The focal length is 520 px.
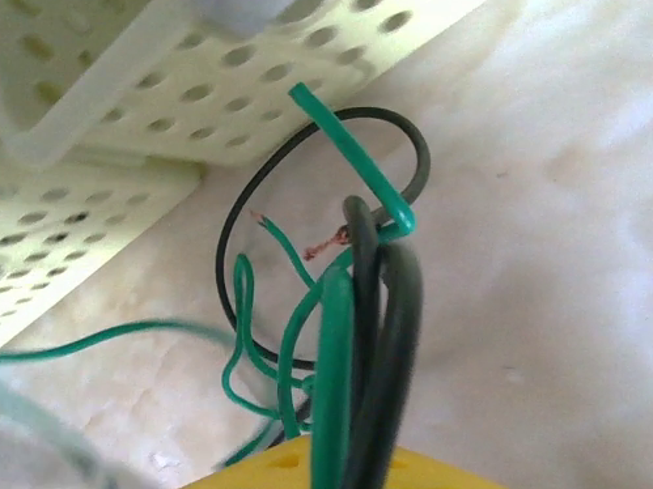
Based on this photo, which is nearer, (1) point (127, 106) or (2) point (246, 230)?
(1) point (127, 106)

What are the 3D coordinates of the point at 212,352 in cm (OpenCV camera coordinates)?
(-4.4, 4.2, 19.9)

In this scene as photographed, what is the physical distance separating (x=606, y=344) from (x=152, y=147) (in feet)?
0.426

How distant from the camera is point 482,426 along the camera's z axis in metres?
0.143

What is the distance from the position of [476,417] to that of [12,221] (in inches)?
5.79

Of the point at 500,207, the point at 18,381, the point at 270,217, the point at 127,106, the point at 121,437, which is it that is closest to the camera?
the point at 127,106

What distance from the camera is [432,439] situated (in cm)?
15.1

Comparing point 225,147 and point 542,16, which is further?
point 225,147

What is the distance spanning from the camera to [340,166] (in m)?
0.169

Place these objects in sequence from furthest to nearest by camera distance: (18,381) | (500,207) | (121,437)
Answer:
(18,381), (121,437), (500,207)

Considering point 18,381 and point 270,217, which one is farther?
point 18,381

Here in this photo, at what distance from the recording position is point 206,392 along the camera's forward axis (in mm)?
200

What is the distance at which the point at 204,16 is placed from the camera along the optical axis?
0.287 feet

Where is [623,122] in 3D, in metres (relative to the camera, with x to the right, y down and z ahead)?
(0.073, -0.030, 0.127)

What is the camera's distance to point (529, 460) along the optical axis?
0.446ft

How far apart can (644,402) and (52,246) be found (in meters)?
0.188

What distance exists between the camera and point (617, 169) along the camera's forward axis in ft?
0.417

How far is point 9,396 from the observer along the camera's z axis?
0.917ft

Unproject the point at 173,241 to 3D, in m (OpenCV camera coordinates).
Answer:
(-0.063, -0.001, 0.210)

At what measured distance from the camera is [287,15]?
0.370 ft

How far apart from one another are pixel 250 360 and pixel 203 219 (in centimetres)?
5.8

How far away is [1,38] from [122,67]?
2.24 inches

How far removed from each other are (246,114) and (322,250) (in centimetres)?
5.0
